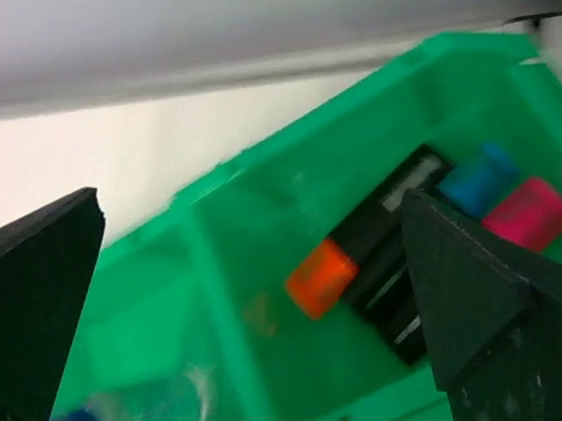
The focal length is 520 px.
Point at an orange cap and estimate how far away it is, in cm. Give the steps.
Position in the image: (318, 277)
Endpoints: (296, 305), (346, 255)
Size in the image = sqrt((346 - 296)^2 + (305 - 255)^2) = 71 px
Physical size: about 3.6 cm
Distance = focal length * physical size / size in the image = 520 * 3.6 / 71 = 26.4 cm
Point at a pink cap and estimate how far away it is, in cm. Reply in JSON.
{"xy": [528, 215], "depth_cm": 23.2}
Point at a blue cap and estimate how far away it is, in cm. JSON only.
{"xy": [478, 179], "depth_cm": 24.8}
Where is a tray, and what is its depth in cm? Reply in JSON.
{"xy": [232, 188], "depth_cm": 24.0}
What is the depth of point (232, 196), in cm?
24.7
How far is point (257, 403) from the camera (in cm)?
19.8
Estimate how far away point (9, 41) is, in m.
0.41
